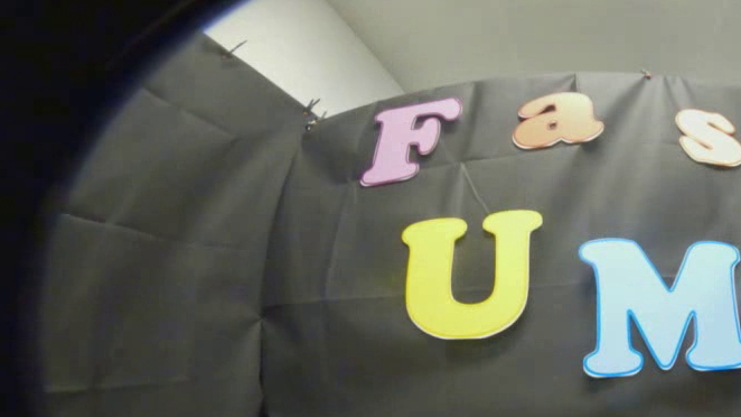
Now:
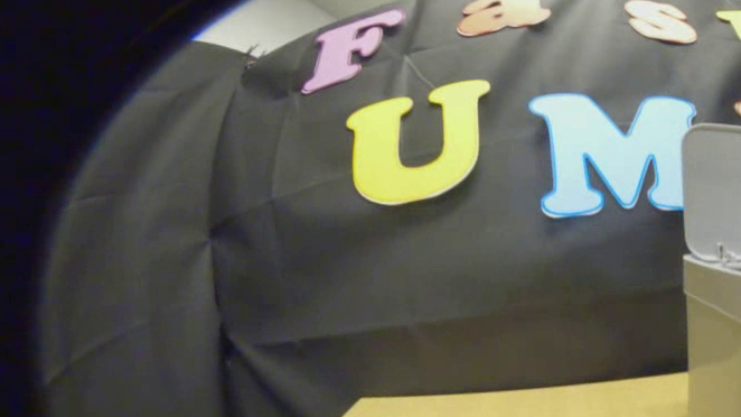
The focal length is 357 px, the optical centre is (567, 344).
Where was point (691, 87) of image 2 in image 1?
[736, 225]
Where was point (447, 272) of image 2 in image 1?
[488, 412]
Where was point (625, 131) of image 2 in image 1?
[669, 285]
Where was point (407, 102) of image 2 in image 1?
[462, 225]
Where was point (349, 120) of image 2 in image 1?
[405, 233]
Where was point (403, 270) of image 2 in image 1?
[447, 403]
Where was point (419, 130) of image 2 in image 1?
[472, 261]
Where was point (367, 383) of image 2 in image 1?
out of view
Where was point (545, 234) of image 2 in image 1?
[585, 392]
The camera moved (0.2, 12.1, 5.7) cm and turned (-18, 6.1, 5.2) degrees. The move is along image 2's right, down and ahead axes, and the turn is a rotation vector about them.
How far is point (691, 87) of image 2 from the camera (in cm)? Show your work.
Same point in image 1: (736, 225)
Lens distortion: too large to triangulate
Depth ~ 60.3 cm
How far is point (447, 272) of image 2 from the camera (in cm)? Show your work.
Same point in image 1: (488, 412)
Lens distortion: too large to triangulate
Depth ~ 72.3 cm
